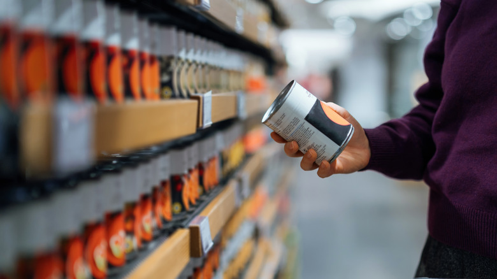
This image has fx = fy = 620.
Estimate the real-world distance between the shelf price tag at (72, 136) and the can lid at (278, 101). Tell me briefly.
Roughly 32.6 centimetres.

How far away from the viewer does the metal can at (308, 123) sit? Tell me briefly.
About 81.1 centimetres.

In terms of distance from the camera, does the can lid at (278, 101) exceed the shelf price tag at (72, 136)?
Yes.

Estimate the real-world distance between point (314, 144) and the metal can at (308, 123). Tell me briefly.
It's about 3.3 centimetres.

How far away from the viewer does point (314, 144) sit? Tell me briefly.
About 82.8 centimetres.

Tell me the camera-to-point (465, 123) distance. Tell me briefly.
About 88.0 centimetres.

